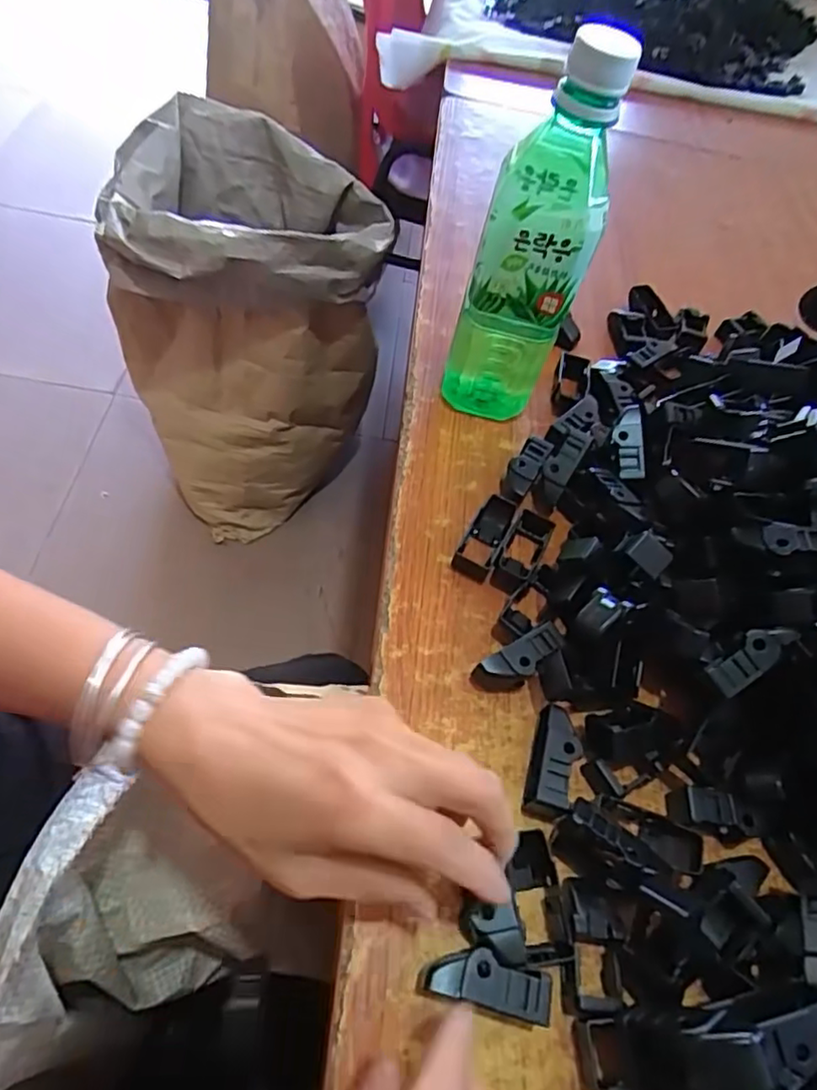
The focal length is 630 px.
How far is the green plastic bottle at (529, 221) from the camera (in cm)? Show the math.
Opposite edges: (602, 24), (489, 418)
True span ~ 24.1 cm
Span in the image = sqrt((602 - 489)**2 + (418 - 24)**2) = 410 px
Distance from the camera = focal length * true span / span in the image = 630 * 24.1 / 410 = 37.0 cm
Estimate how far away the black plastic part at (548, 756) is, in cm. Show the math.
Opposite edges: (565, 710), (543, 821)
True span ~ 5.5 cm
Span in the image = sqrt((565 - 543)**2 + (821 - 710)**2) = 113 px
Distance from the camera = focal length * true span / span in the image = 630 * 5.5 / 113 = 30.7 cm
